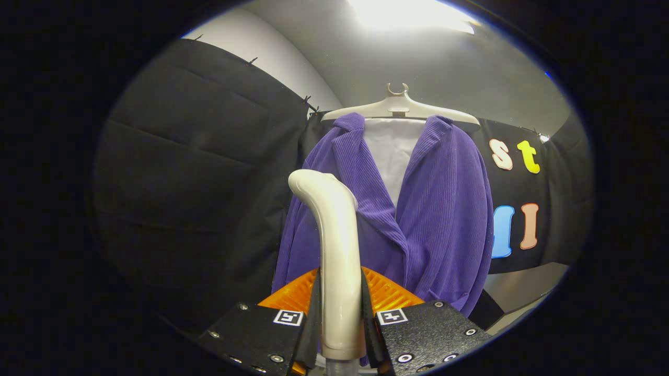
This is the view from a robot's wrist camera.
What's the depth of the purple ribbed jacket at (434, 219) in this frame? Answer in a sentence. Answer: That's 21.1 cm.
How much is the distance from the point at (367, 81) to the purple ribbed jacket at (434, 219)? Tell me briefly. Answer: Approximately 268.6 cm.
closer to camera: the point at (367, 81) or the garment steamer at (334, 250)? Answer in a sentence. Answer: The garment steamer at (334, 250) is nearer.
What's the depth of the white inner panel at (392, 151) in this frame? Tell me briefly. Answer: Maybe 28.8 cm.
